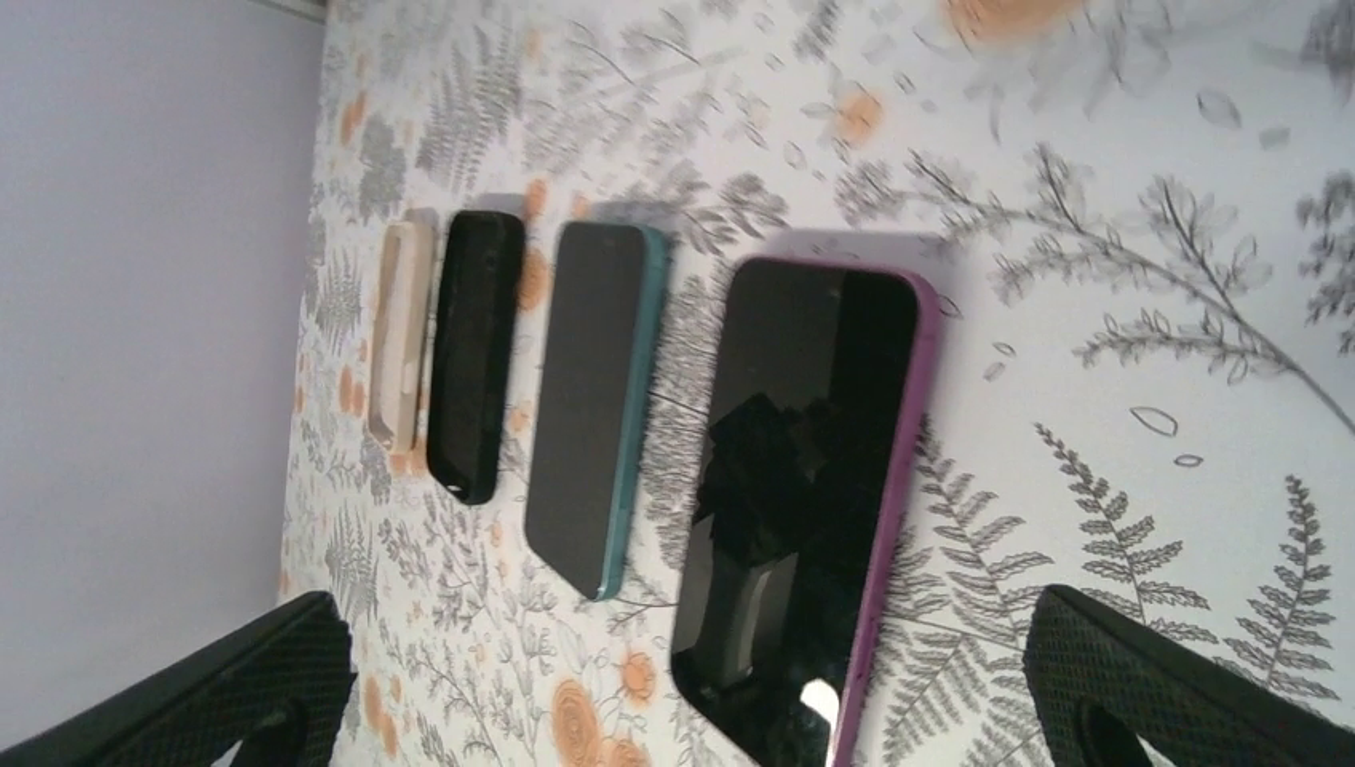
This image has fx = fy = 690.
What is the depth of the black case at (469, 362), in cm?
37.3
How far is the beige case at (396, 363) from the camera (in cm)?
46.4
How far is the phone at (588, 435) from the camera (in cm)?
27.9
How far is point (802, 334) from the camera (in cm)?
19.1
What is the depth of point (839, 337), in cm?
18.1
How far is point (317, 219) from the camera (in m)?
0.69
